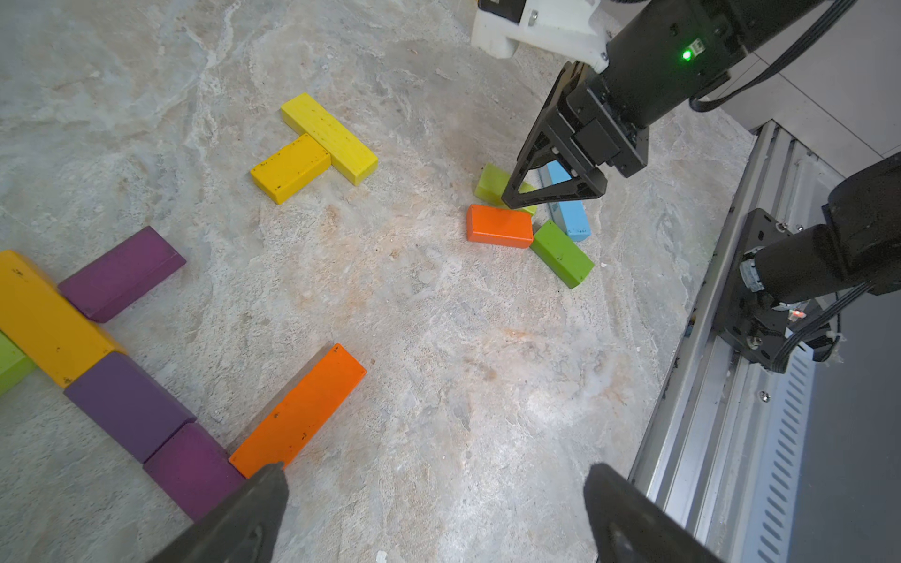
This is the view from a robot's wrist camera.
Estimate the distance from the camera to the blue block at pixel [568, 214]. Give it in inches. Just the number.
12.1
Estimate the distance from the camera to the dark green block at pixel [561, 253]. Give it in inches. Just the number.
11.4
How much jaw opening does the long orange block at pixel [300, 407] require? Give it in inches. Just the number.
1.1
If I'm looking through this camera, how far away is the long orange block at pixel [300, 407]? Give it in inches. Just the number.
7.8
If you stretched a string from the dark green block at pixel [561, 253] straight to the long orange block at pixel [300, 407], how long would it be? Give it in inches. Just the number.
9.6
